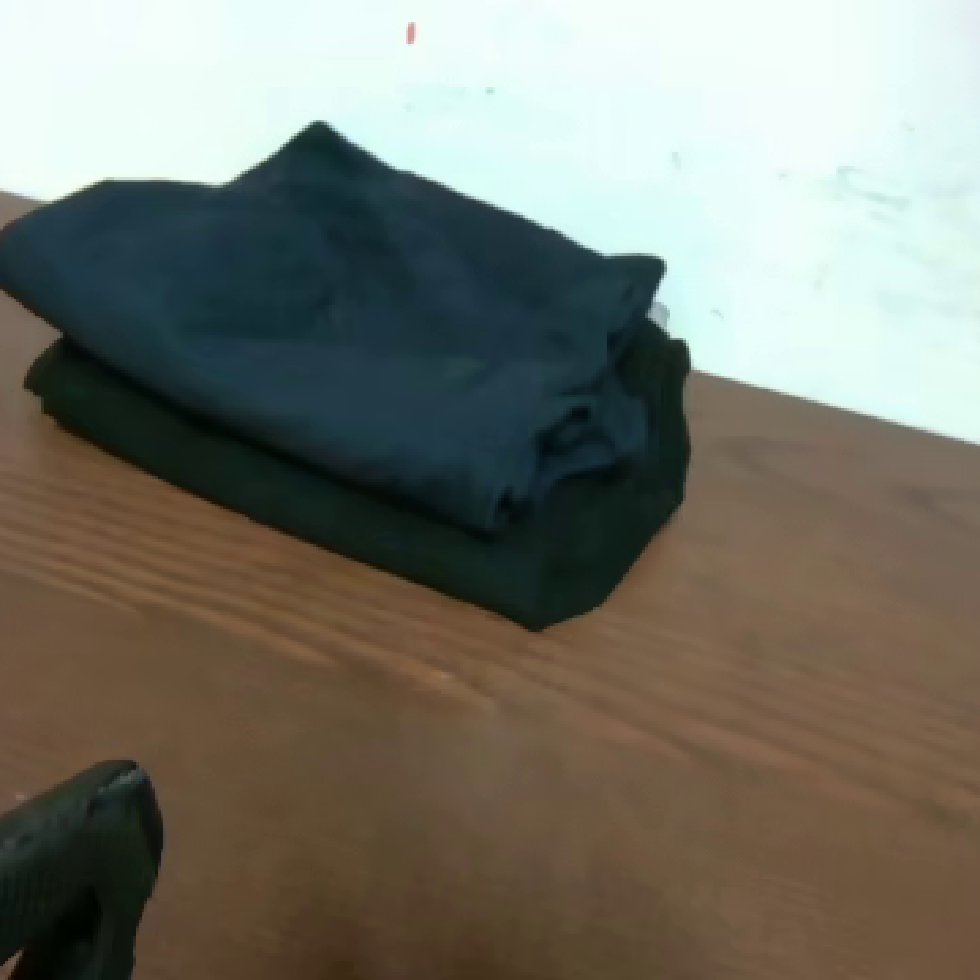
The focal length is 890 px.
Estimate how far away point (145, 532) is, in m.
0.364
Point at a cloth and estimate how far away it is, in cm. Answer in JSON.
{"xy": [338, 308], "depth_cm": 42.7}
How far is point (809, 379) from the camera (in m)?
0.616
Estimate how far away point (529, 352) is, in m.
0.418
